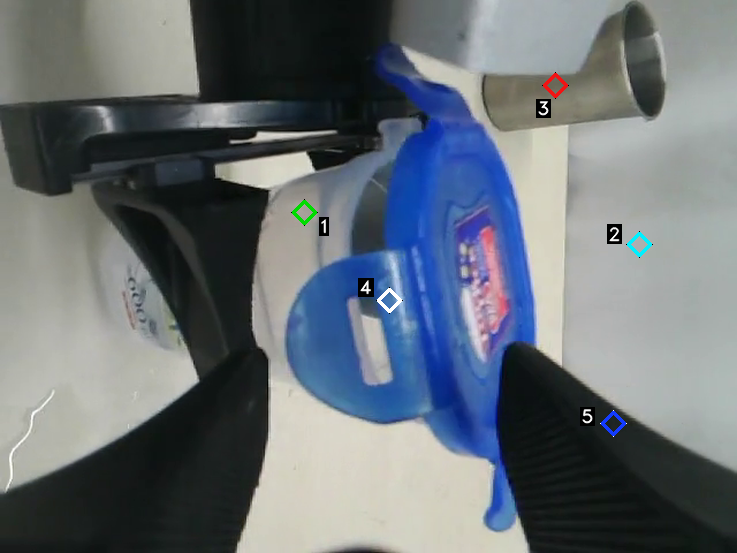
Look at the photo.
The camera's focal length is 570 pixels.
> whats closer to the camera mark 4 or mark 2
mark 4
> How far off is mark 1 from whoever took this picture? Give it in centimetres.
approximately 15.4 centimeters
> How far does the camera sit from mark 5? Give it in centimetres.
approximately 8.4 centimeters
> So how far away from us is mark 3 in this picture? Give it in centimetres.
approximately 45.0 centimeters
